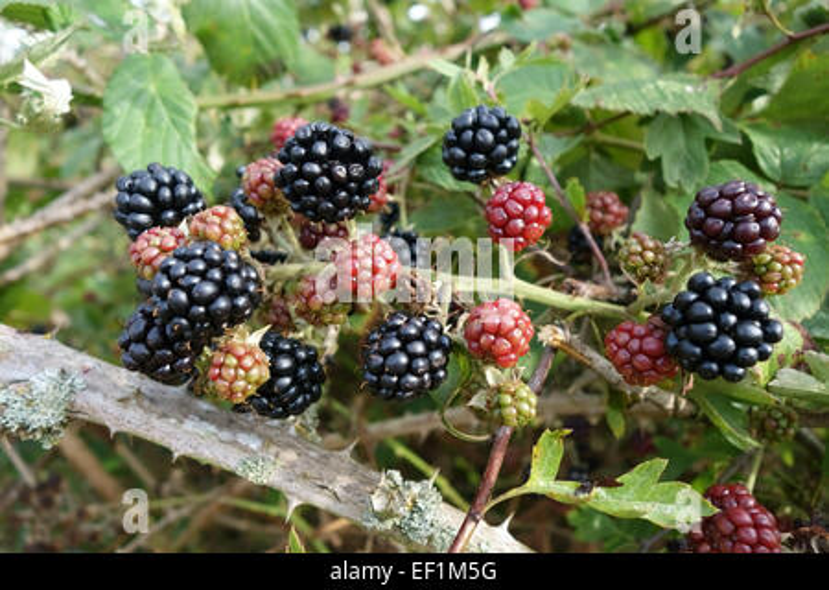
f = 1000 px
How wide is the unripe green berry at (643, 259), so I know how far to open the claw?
A gripper closing on the unripe green berry at (643, 259) needs an opening of about 1.0 centimetres.
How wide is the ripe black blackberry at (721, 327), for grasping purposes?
The ripe black blackberry at (721, 327) has a width of 2.1 centimetres.
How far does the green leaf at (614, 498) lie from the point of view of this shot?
Relative to the camera, the green leaf at (614, 498) sits at a depth of 18.0 centimetres.
